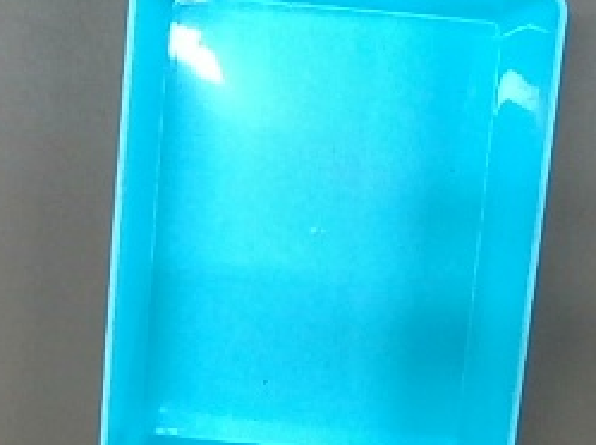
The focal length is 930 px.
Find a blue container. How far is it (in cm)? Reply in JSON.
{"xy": [333, 135], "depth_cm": 62.0}
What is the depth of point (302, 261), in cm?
63.0
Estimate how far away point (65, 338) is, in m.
0.64
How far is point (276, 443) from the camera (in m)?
0.65
